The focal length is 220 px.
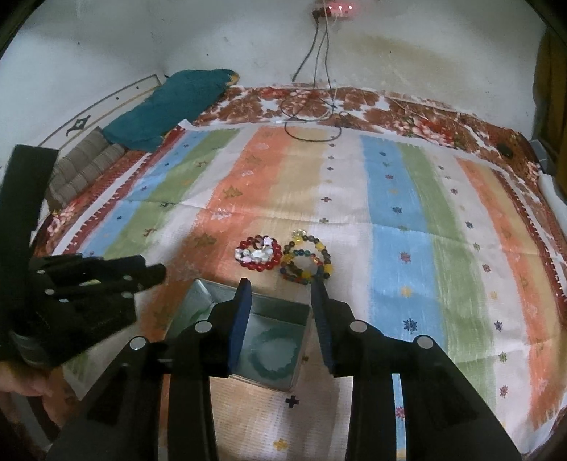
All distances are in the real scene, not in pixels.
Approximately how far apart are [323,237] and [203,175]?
32.8 cm

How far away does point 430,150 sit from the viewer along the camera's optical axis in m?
0.567

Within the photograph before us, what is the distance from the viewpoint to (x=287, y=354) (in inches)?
9.19

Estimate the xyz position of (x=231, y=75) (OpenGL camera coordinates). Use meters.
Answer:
(-0.256, 0.758, -0.882)

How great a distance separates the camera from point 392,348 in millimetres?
68

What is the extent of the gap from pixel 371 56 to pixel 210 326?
1.052 meters

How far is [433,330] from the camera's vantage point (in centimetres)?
23.1

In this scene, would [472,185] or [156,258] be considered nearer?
[156,258]

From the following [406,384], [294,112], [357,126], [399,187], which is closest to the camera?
[406,384]

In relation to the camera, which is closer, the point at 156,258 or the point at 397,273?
the point at 397,273

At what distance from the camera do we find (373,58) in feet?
2.219

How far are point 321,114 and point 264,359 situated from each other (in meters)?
0.767

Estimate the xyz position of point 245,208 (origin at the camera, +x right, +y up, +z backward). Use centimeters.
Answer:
(-7.1, 4.0, -41.4)

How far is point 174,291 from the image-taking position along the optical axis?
0.291 metres

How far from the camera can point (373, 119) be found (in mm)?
689

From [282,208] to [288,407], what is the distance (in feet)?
1.056

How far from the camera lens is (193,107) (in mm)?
767
